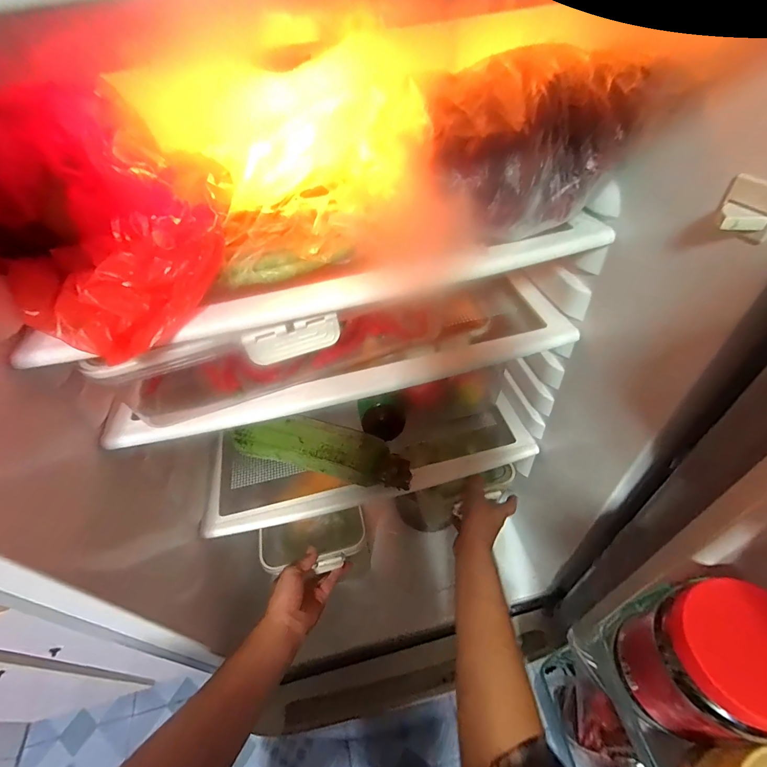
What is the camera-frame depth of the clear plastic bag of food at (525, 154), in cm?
27.4
